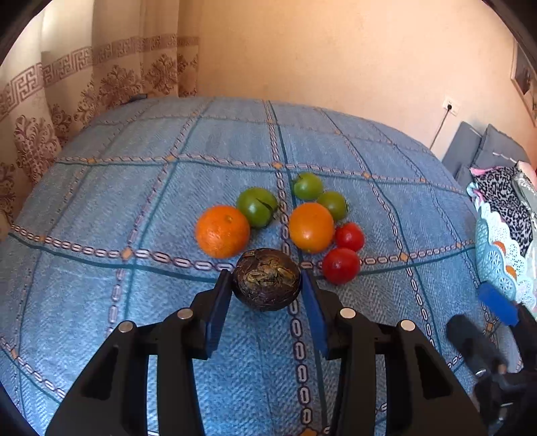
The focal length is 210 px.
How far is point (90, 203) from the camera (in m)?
0.16
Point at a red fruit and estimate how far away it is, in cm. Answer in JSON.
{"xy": [340, 262], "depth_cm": 14.1}
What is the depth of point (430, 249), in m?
0.18
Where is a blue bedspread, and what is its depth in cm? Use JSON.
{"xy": [99, 249], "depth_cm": 13.1}
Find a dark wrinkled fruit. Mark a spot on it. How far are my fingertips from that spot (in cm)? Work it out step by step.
Where the fingertips would meet: pixel (265, 275), depth ≈ 13.1 cm
Dark wrinkled fruit: pixel (265, 274), depth ≈ 10.9 cm
Forward = object depth − fingertip depth = 10.9 − 13.1 = -2.2 cm
Right of the fingertips ≈ 0.0 cm
Down from the fingertips ≈ -0.6 cm
Distance = √(forward² + right² + down²) = √((-2.2)² + 0.0² + (-0.6)²) = 2.3 cm
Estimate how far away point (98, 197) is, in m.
0.16
